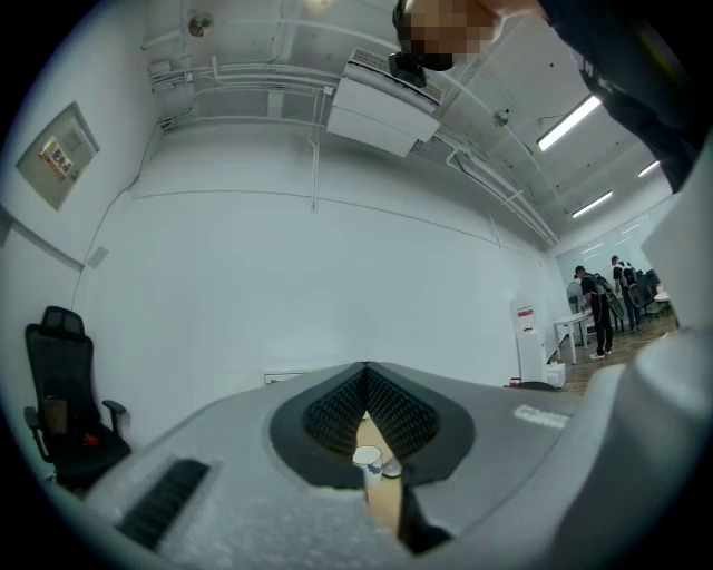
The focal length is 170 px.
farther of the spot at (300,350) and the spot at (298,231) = The spot at (298,231)
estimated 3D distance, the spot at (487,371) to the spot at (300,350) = 161.2cm
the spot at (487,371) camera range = 122.6cm
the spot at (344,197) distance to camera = 124.7cm
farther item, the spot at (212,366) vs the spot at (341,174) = The spot at (341,174)
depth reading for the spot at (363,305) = 101.8cm
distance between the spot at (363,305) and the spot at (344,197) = 85.8cm
